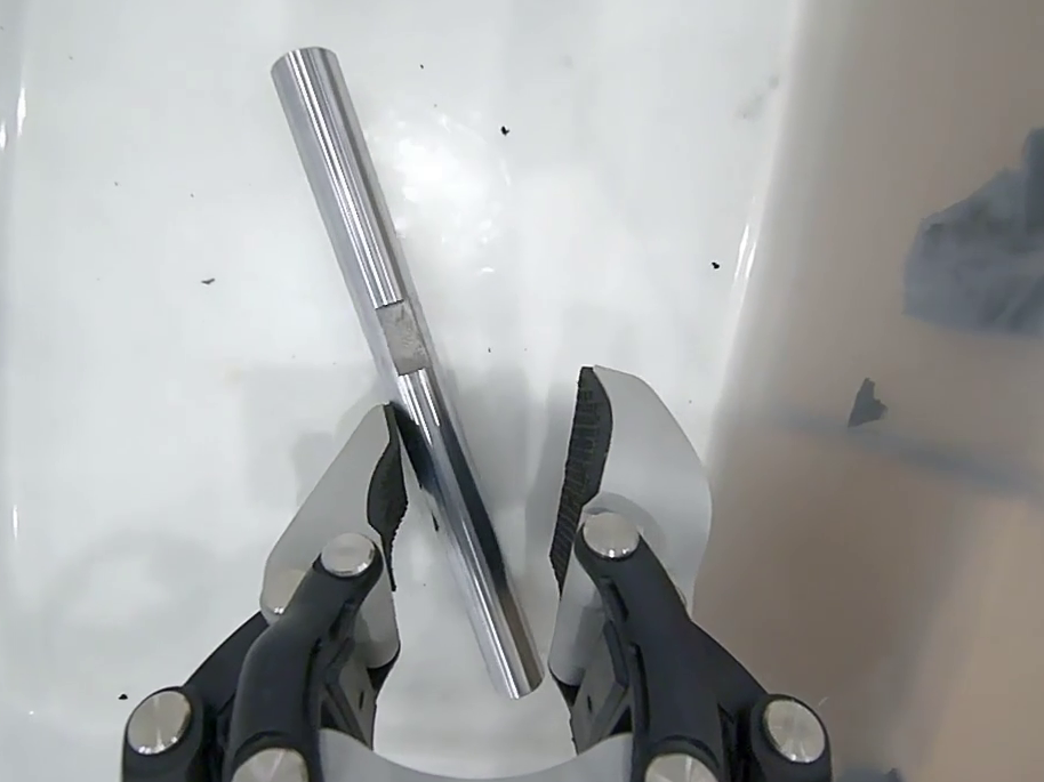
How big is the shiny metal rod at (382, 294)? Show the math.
Actual span ≈ 15.0 cm
Edges: (298, 50), (521, 694)
Span in pixels = sqrt((521 - 298)^2 + (694 - 50)^2) = 682 px
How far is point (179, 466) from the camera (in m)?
0.130
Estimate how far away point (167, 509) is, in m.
0.132
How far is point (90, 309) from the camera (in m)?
0.123
